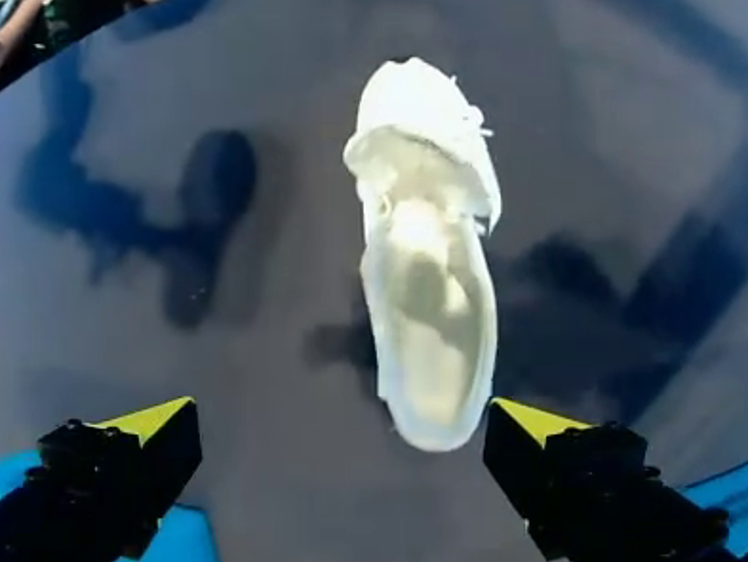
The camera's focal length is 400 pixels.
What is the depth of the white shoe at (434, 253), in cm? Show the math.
Actual span: about 6.8 cm
Endpoints: (363, 264), (480, 247)
Span in the image = sqrt((480 - 363)^2 + (264 - 247)^2) = 118 px
Depth = focal length * actual span / span in the image = 400 * 6.8 / 118 = 23.1 cm
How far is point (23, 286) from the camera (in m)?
0.451
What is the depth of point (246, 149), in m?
0.374
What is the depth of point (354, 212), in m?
0.344
